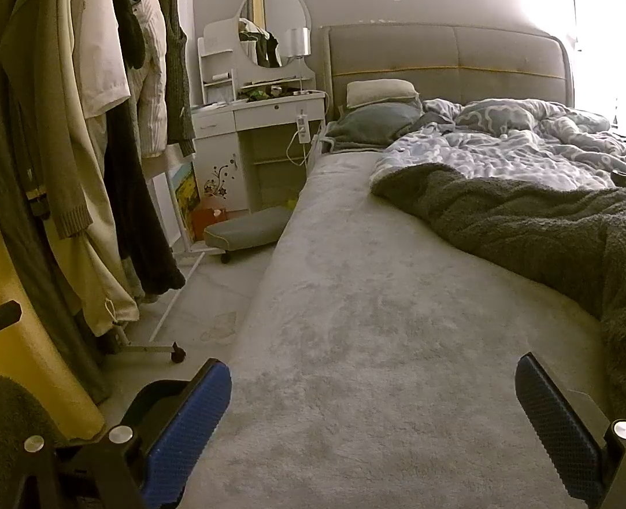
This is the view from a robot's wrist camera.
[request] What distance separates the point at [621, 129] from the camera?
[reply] The distance between the camera and the point at [621, 129] comes out to 153.4 centimeters.
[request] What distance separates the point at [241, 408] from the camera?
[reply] The distance between the camera and the point at [241, 408] comes out to 32.3 centimeters.
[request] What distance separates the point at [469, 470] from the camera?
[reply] The distance between the camera and the point at [469, 470] comes out to 21.6 centimeters.
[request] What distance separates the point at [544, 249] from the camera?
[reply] The distance between the camera and the point at [544, 249] comes out to 38.3 centimeters.
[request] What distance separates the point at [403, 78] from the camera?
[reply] The distance between the camera and the point at [403, 78] comes out to 169.5 centimeters.
